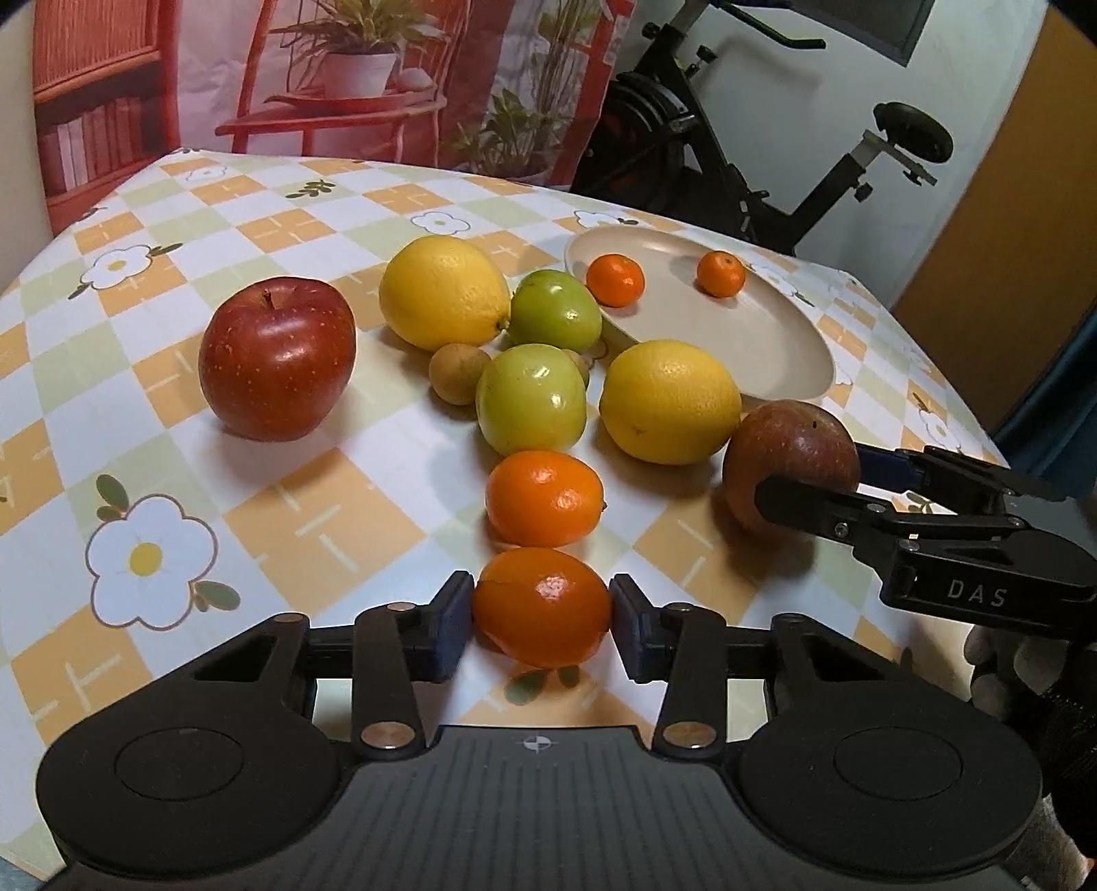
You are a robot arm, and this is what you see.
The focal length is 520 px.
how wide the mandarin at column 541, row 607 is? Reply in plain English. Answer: Around 4.0 centimeters, I'd say.
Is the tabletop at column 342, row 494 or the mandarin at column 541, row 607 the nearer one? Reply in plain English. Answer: That would be the mandarin.
